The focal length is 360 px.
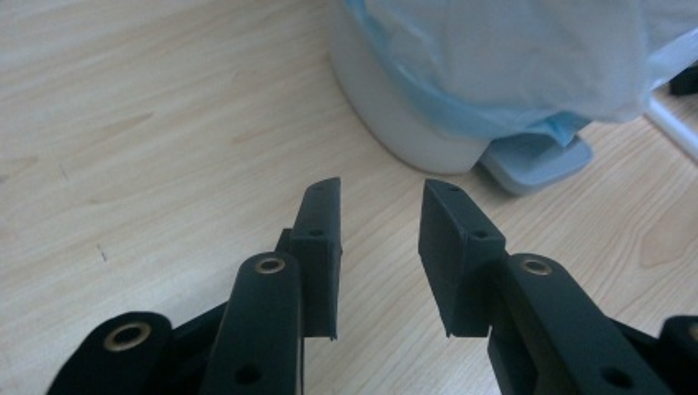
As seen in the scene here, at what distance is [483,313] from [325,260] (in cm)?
3.8

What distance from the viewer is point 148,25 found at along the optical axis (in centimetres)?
30.2

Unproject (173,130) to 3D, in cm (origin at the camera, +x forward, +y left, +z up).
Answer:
(24.3, 12.0, 4.6)

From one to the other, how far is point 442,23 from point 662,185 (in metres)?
0.226

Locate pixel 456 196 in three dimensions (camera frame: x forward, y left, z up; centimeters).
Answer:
(9.6, -2.9, 0.0)

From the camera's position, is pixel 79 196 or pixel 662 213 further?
pixel 662 213

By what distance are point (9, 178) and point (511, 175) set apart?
11.85 inches

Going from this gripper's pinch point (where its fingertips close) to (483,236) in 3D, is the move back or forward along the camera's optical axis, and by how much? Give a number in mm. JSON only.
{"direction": "back", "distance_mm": 36}

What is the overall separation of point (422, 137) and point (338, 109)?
8.0cm

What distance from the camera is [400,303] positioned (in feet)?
0.633

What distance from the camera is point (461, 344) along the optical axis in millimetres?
184

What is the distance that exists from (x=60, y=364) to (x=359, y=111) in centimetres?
21.8

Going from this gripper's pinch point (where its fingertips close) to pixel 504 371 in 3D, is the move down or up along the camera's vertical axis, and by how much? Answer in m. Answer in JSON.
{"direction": "down", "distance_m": 0.026}

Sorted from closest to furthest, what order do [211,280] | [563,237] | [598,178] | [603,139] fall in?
[211,280]
[563,237]
[598,178]
[603,139]

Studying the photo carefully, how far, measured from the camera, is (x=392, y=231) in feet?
0.709

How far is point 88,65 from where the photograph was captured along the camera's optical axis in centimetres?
27.1

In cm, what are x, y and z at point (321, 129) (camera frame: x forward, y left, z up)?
(25.5, 1.9, 4.9)

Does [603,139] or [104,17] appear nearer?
[603,139]

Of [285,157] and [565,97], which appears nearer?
[565,97]

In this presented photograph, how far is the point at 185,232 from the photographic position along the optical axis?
0.670 ft

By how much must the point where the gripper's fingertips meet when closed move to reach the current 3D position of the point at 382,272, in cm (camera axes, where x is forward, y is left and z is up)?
(8.8, -0.9, -3.5)

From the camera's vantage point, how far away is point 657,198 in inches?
9.78

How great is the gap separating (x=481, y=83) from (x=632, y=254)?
0.158 m

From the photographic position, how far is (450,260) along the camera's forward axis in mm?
85

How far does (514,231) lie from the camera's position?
0.224m

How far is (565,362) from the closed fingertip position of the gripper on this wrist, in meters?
0.070

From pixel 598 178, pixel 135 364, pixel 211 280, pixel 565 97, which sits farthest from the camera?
pixel 598 178
